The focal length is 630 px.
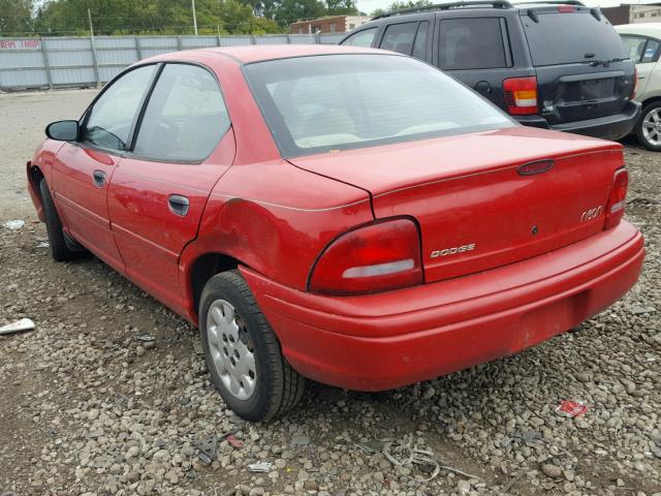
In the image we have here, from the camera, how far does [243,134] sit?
2678 mm

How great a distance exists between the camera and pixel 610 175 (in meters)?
2.72

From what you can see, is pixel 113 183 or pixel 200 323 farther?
pixel 113 183

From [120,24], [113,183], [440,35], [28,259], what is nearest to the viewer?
[113,183]

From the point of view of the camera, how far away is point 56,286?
459 centimetres

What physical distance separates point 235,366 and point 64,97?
88.6 ft

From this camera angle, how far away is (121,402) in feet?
9.91

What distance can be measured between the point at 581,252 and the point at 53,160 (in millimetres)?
3697

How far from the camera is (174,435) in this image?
8.97ft

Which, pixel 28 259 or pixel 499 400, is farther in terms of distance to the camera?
pixel 28 259

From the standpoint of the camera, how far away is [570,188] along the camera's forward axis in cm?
254

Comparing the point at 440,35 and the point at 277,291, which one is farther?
the point at 440,35

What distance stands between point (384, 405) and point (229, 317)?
31.8 inches

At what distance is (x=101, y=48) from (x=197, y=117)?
3297 centimetres

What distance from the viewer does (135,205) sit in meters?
3.25

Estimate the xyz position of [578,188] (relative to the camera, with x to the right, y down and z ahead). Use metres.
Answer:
(1.02, -0.24, 2.57)

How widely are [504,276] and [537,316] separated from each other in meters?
0.23

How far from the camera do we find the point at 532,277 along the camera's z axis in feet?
7.79

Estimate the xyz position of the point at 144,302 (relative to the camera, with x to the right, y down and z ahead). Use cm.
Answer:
(-125, 36, 421)

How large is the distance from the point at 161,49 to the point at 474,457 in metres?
35.3

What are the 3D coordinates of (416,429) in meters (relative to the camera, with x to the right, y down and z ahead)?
(0.37, 0.77, 2.68)

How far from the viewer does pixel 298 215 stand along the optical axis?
2.21 meters

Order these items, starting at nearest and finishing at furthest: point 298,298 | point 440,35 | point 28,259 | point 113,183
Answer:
1. point 298,298
2. point 113,183
3. point 28,259
4. point 440,35
